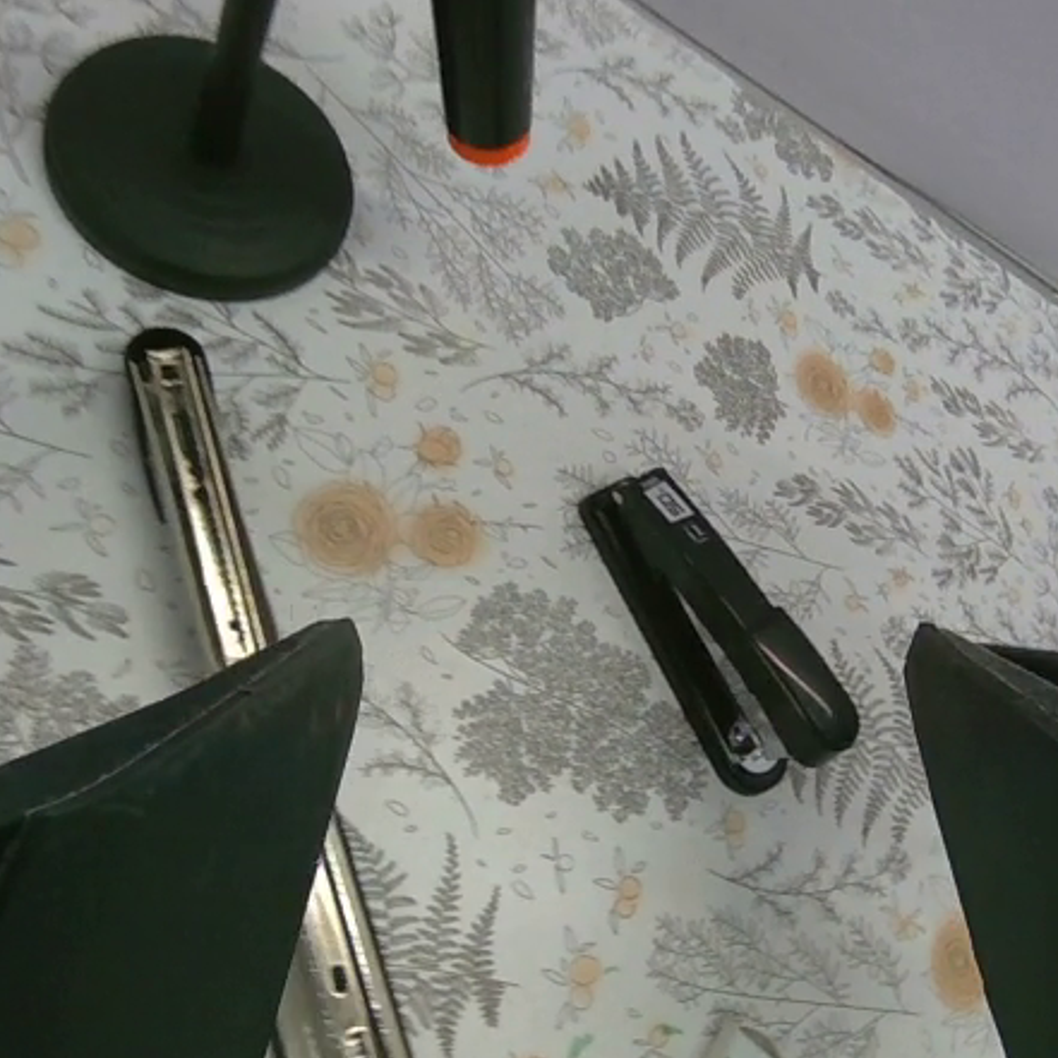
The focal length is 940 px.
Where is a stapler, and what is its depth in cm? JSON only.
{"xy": [766, 706], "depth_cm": 38.5}
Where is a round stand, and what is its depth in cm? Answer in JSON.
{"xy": [243, 229], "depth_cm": 36.8}
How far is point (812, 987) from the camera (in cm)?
42.1
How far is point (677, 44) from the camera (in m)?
0.559
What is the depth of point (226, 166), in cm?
36.9
